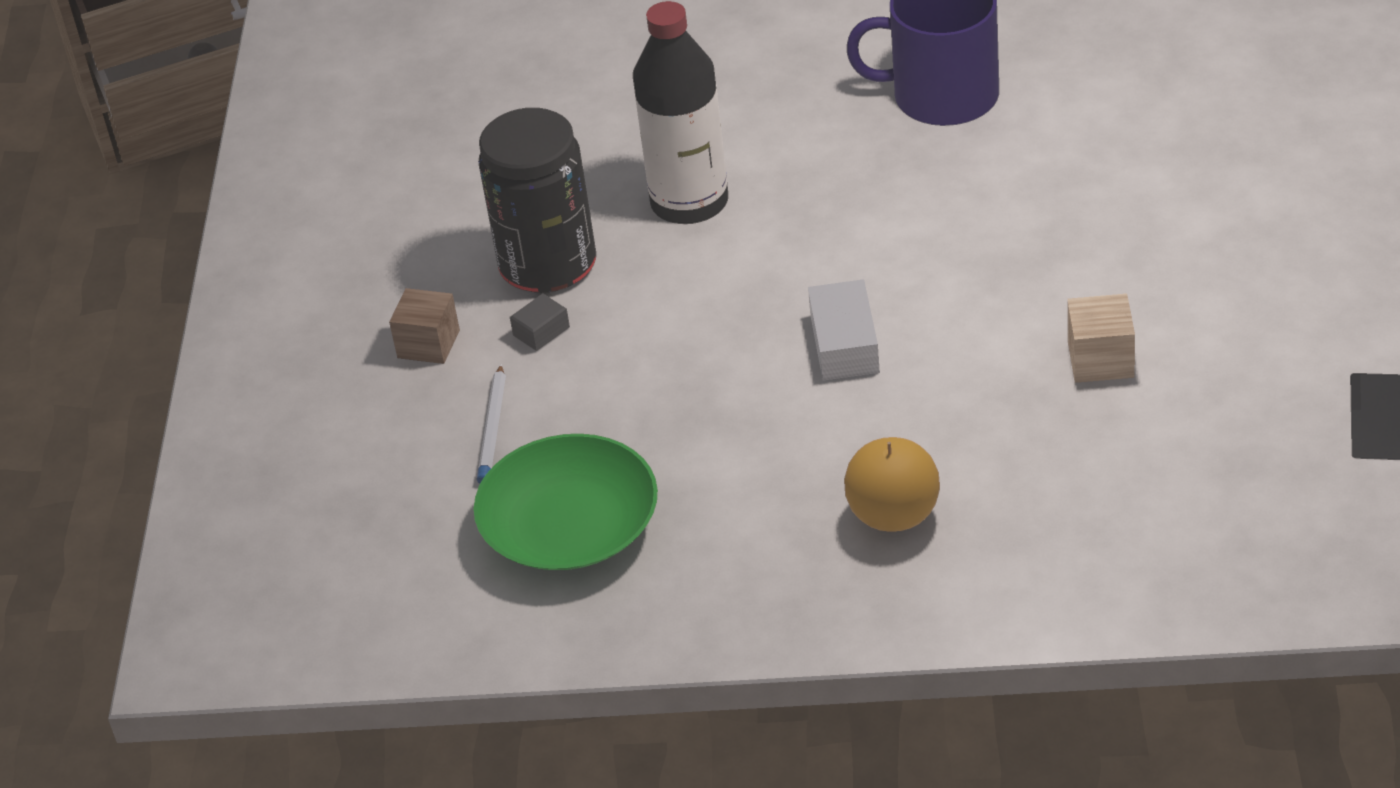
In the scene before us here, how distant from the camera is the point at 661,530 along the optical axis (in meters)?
2.074

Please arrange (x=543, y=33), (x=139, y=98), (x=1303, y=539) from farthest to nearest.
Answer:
1. (x=139, y=98)
2. (x=543, y=33)
3. (x=1303, y=539)

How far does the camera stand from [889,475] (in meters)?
2.011

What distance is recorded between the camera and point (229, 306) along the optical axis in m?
2.289

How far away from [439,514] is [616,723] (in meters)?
1.069

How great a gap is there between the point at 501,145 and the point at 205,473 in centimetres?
32.9

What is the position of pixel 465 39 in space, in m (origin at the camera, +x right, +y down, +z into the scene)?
(-0.201, -0.304, 2.507)

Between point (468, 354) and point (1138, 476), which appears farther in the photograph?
point (468, 354)

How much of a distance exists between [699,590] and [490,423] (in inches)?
9.02

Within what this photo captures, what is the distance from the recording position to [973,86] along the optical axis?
234.2 centimetres

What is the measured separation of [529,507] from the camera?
82.53 inches

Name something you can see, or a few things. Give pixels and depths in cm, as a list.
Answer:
- bottle (679, 121): 223.5 cm
- bowl (565, 501): 209.7 cm

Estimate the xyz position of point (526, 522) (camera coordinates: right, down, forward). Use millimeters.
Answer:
(-124, 92, 2086)

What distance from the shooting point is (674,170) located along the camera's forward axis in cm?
227.0

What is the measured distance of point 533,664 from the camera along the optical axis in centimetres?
199.5

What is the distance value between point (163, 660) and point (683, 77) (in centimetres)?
58.7

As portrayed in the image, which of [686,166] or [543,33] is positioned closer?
[686,166]

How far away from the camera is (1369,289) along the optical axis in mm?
2182
